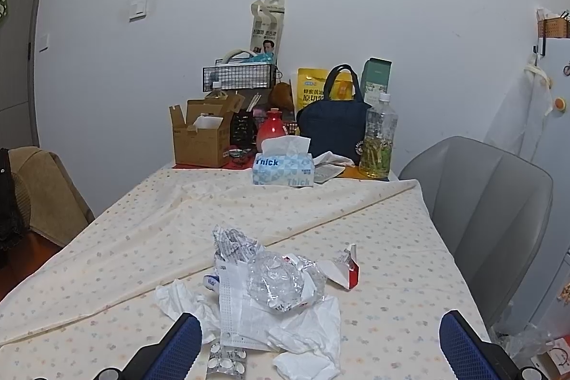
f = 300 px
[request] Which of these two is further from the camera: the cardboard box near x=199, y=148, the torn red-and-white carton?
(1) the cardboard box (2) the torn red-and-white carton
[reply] (1)
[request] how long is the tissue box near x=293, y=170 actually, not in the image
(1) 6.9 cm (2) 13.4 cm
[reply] (2)
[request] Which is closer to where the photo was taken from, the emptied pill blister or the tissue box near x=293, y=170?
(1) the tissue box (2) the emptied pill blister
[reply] (2)
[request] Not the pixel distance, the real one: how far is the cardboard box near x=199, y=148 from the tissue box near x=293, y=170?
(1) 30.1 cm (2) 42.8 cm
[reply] (1)
